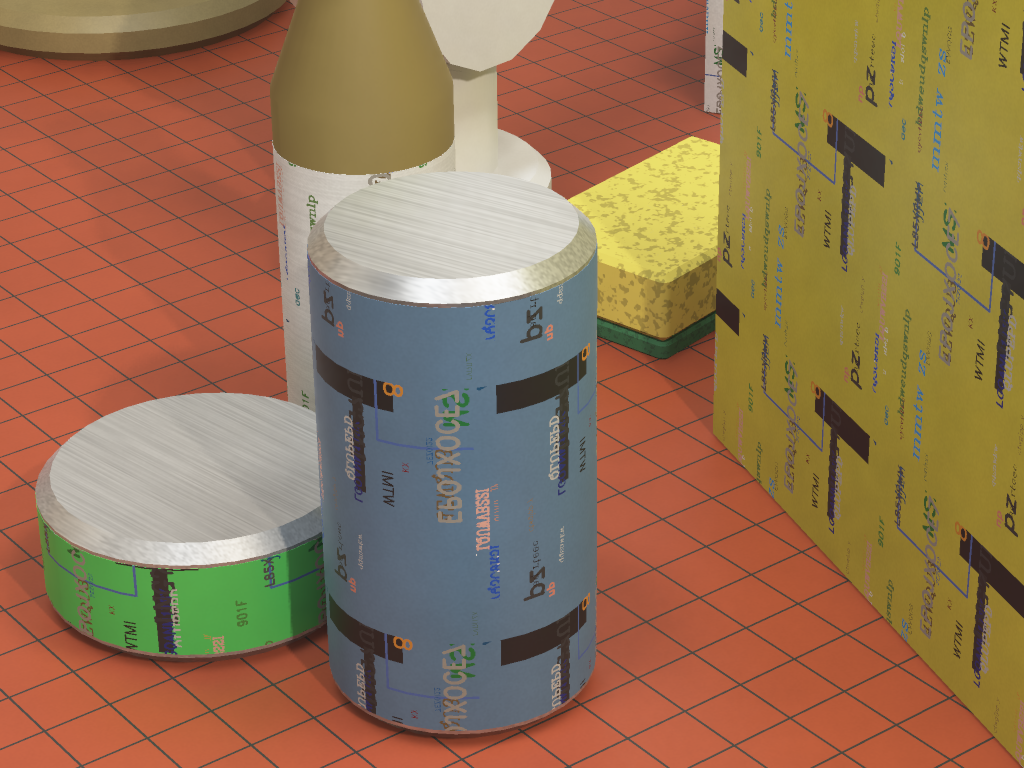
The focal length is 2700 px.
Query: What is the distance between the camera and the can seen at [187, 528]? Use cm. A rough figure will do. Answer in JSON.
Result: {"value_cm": 66}
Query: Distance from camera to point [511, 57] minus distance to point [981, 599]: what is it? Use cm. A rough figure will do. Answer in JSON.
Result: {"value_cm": 19}
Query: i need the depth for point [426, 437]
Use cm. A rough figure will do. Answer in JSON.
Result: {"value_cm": 60}
